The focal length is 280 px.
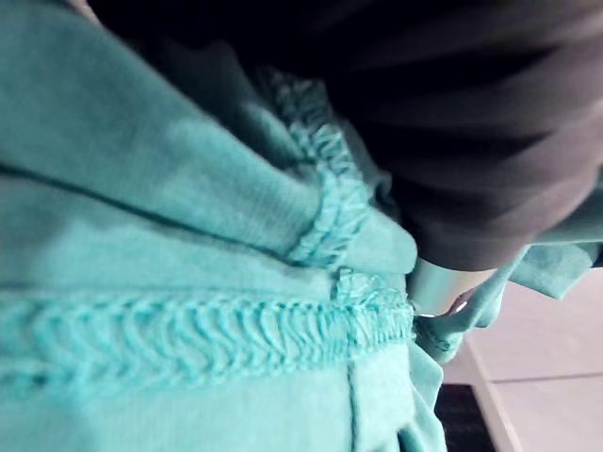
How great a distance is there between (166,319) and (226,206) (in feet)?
0.07

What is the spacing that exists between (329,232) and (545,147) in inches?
2.11

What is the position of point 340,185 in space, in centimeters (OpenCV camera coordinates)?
(0.7, -1.1, 6.1)

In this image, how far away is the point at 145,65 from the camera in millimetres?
42

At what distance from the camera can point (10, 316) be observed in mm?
36

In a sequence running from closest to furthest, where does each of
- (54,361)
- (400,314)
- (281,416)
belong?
1. (54,361)
2. (281,416)
3. (400,314)

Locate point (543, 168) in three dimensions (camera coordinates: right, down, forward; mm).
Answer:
(56, -16, 69)

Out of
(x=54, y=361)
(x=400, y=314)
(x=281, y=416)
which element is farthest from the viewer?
(x=400, y=314)

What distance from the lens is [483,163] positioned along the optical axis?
6.8 centimetres

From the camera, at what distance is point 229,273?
0.184ft

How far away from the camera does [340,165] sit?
0.06 metres

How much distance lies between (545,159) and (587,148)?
13 mm

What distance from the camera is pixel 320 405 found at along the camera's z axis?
0.06 metres

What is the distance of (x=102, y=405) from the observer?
41 millimetres

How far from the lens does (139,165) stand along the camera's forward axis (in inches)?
1.74

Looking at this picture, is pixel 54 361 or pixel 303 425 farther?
pixel 303 425

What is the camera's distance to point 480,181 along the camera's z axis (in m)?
0.07

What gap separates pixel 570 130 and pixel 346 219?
2.21 inches

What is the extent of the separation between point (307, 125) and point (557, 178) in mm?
67

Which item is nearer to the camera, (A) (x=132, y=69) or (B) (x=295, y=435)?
(A) (x=132, y=69)

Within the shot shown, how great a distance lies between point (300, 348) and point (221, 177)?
39mm

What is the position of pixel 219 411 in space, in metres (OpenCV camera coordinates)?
(-0.016, 0.031, 0.051)

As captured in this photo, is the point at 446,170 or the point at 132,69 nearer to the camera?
the point at 132,69
